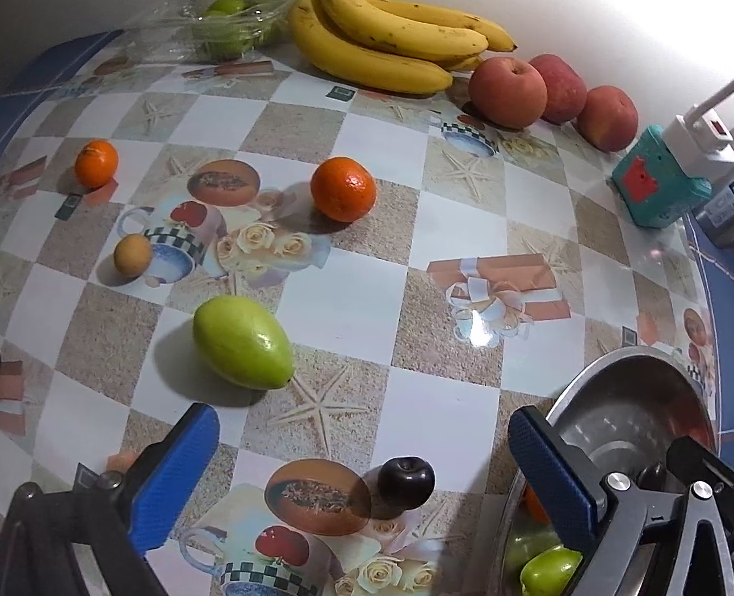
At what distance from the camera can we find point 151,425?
0.150 m

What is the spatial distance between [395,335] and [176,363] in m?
0.121

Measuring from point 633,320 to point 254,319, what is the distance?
27.2cm

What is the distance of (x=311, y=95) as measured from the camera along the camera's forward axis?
25.6cm

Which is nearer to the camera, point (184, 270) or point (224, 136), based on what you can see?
point (184, 270)

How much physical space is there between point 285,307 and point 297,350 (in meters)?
0.025

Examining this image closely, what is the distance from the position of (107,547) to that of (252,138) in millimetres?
255

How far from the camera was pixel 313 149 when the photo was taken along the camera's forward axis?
0.759 ft

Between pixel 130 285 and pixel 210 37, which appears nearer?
pixel 130 285

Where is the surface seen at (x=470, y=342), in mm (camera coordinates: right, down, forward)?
(60, 26, 194)

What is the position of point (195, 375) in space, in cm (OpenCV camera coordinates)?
(-9.0, 4.1, 16.5)

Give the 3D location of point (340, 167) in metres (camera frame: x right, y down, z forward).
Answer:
(-0.014, -0.073, 0.185)

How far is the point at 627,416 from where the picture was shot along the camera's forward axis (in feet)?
0.623

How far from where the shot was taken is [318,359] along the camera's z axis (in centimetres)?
17.8

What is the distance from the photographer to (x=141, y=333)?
0.549 ft

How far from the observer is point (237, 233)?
0.654 feet

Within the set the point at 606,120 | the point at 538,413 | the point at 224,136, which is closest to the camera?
the point at 538,413

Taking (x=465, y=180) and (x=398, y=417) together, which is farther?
(x=465, y=180)

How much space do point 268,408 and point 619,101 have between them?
0.435 meters

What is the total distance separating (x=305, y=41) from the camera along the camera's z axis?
24.9cm

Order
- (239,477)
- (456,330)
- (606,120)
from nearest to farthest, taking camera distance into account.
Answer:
(239,477), (456,330), (606,120)

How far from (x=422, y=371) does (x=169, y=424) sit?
0.455ft

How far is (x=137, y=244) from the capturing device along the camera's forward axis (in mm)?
166
